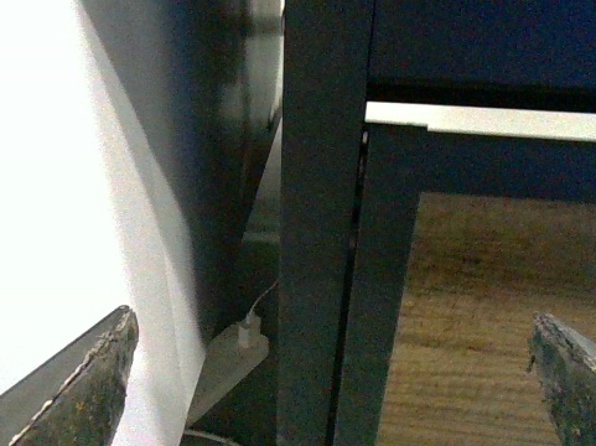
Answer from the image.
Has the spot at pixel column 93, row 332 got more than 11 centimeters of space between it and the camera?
No.
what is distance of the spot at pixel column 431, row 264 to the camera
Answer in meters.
0.267
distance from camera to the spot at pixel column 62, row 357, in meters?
0.079
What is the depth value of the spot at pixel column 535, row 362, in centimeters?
9.9
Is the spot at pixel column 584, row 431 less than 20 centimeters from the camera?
Yes.
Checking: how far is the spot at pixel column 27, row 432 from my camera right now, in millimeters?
65
